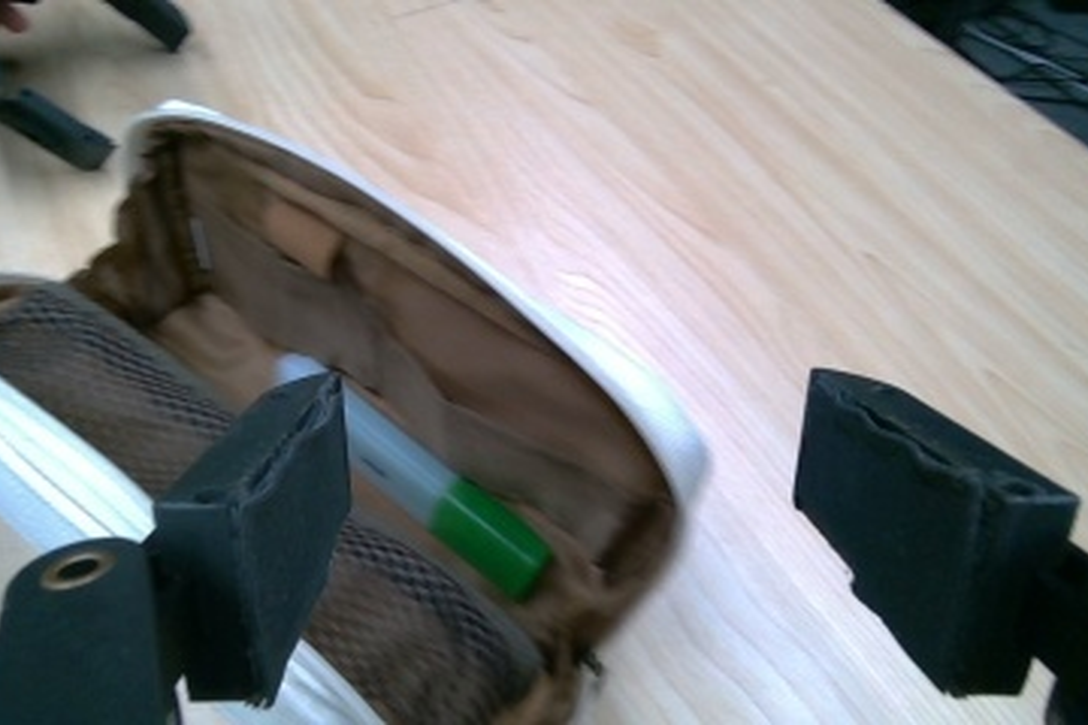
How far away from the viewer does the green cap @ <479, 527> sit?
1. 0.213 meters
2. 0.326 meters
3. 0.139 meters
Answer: 1. 0.213 meters
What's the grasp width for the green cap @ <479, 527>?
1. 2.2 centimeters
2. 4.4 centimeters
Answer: 1. 2.2 centimeters
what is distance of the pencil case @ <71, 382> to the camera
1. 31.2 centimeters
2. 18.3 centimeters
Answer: 2. 18.3 centimeters
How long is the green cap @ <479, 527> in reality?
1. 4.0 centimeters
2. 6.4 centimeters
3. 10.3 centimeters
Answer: 1. 4.0 centimeters
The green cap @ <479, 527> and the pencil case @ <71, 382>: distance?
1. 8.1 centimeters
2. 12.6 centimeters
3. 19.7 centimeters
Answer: 2. 12.6 centimeters
